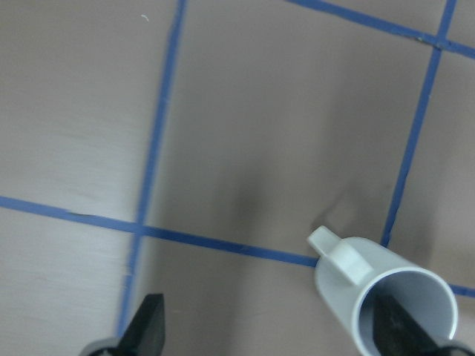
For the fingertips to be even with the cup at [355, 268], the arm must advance 9.7cm.
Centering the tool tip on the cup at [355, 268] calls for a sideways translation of 7.4cm right.
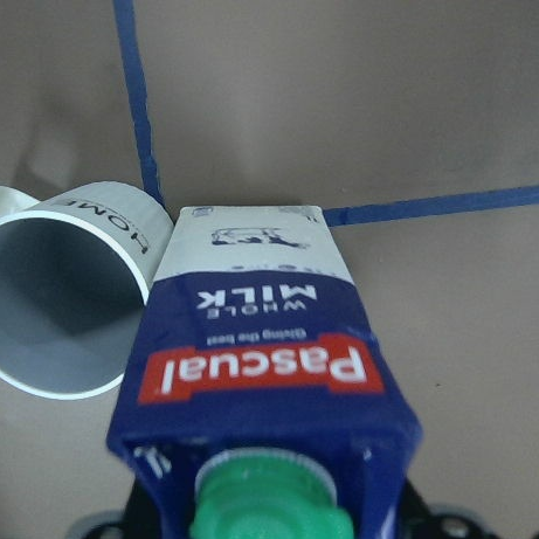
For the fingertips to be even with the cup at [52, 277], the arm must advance 14.8cm.
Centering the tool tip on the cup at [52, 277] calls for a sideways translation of 10.8cm left.
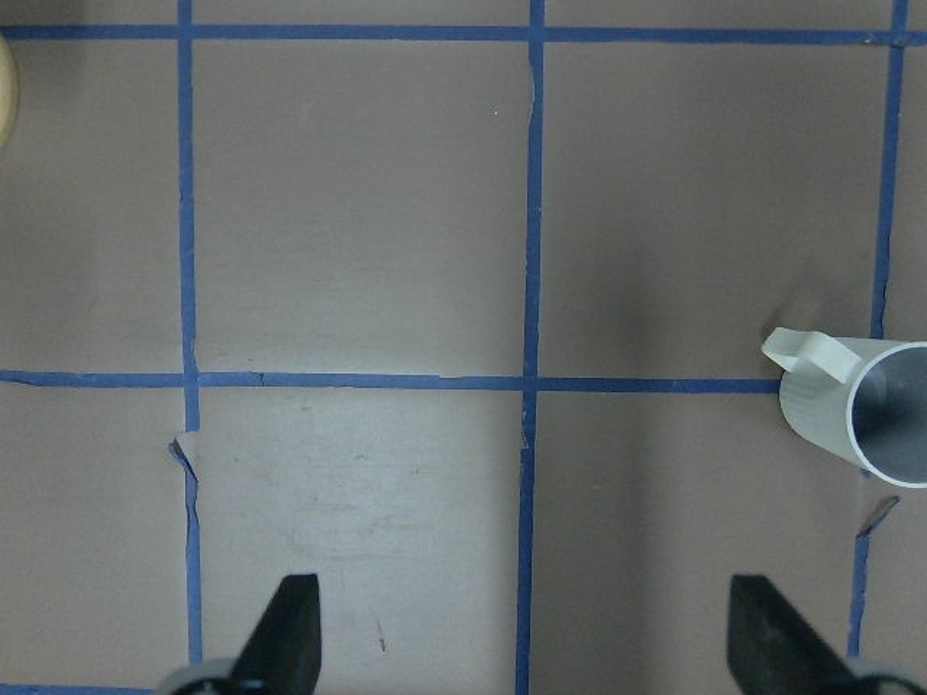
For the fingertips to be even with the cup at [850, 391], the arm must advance 21.9cm.
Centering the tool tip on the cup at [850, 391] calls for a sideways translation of 20.0cm right.
